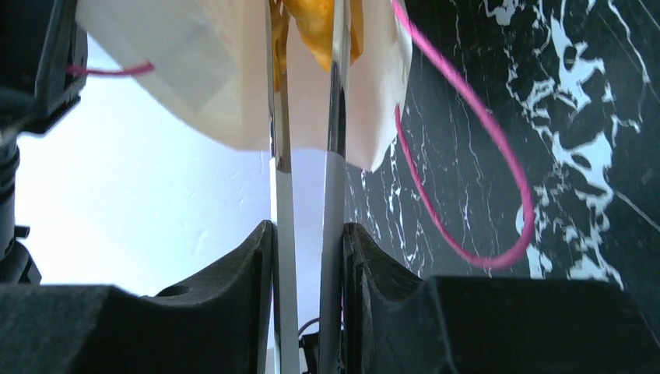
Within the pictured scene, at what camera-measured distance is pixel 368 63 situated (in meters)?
0.184

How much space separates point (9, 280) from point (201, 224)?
1.657ft

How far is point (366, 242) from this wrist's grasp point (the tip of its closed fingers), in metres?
0.037

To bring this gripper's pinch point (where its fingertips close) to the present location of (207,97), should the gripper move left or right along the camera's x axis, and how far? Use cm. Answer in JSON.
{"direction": "left", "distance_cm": 6.4}

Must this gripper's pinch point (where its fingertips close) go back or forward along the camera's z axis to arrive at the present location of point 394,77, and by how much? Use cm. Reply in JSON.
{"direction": "forward", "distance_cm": 3.5}

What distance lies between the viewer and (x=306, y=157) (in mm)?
755

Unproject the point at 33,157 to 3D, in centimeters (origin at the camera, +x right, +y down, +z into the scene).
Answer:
(-58.8, -6.6, 66.0)

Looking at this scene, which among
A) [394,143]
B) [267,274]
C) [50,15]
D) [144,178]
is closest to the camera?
[267,274]

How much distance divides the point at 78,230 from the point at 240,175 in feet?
1.146

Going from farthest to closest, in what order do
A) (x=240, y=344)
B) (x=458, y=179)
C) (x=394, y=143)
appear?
(x=394, y=143) > (x=458, y=179) > (x=240, y=344)

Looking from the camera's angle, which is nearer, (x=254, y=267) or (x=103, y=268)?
(x=254, y=267)

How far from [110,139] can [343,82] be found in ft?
2.358

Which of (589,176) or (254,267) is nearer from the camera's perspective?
(254,267)

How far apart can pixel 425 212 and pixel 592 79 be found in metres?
0.189

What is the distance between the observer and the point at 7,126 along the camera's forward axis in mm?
144

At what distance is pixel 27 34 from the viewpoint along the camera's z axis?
0.145 m

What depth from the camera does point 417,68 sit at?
263 mm

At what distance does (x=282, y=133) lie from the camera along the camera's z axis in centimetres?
13.1

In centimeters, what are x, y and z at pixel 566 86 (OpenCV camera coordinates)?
(9.9, -4.4, 14.1)

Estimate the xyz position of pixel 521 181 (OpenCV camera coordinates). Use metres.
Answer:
(0.102, -0.005, 0.179)

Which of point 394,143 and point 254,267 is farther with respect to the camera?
point 394,143

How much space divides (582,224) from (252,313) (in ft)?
0.472

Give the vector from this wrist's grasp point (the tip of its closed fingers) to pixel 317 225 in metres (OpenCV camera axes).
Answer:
(-0.023, 0.064, 0.638)

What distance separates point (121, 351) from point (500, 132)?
0.196 meters

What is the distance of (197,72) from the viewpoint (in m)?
0.188

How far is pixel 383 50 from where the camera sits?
0.588ft

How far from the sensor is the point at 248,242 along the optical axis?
0.399ft
